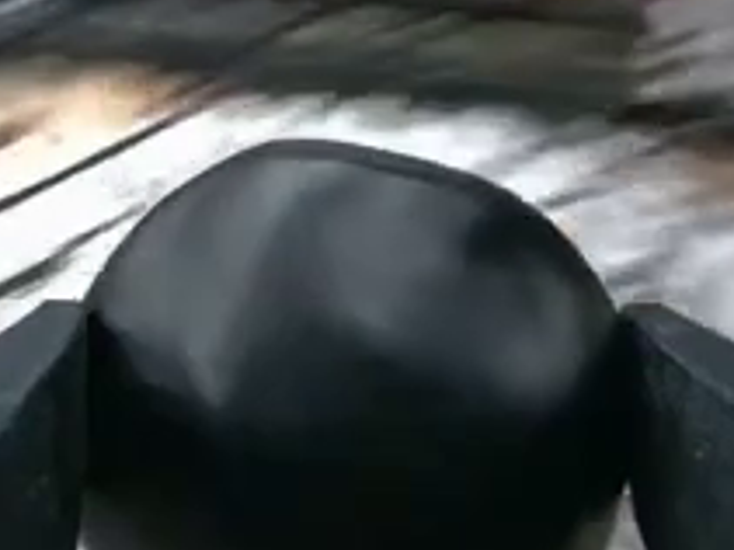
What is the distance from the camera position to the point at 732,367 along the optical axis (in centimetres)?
9.5

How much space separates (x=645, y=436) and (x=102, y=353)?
0.049 metres

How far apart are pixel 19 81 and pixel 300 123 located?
0.376 feet

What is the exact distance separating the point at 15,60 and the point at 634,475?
36.9 cm

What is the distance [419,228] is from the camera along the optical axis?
101 mm

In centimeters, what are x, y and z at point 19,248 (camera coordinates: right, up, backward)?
(-10.8, 0.8, -34.2)

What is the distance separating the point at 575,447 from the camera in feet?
0.329

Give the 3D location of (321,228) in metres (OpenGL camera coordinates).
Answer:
(-0.004, 0.004, -0.100)

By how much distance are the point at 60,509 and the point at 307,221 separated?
0.033 m

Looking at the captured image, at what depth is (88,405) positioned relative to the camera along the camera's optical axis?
103mm

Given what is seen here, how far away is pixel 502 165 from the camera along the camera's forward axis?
36.1 centimetres

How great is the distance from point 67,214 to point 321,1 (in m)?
0.142

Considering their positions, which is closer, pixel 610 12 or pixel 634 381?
pixel 634 381

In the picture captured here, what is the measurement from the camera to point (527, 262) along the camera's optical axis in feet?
0.337

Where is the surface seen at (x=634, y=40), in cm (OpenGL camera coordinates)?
(9.2, 8.2, -39.7)

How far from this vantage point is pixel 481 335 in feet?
0.319

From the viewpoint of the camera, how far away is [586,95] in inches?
14.98

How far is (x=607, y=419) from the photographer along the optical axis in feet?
0.341

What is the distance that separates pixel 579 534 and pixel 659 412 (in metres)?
0.013
